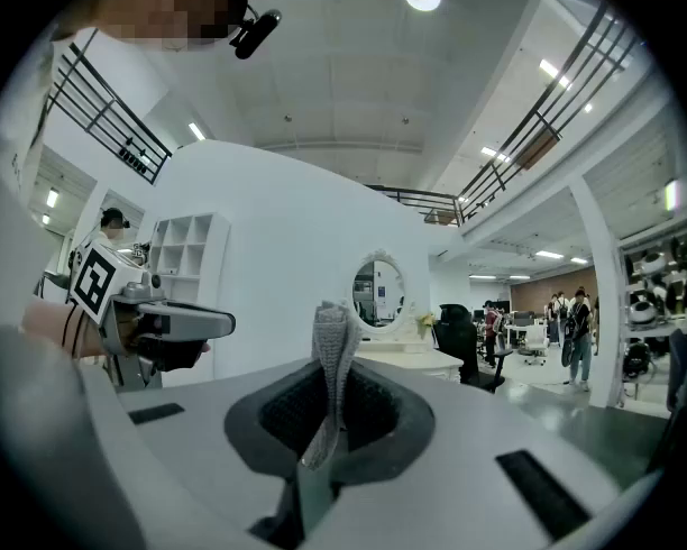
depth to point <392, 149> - 4.47 m
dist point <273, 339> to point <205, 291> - 0.74 m
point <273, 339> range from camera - 1.33 m
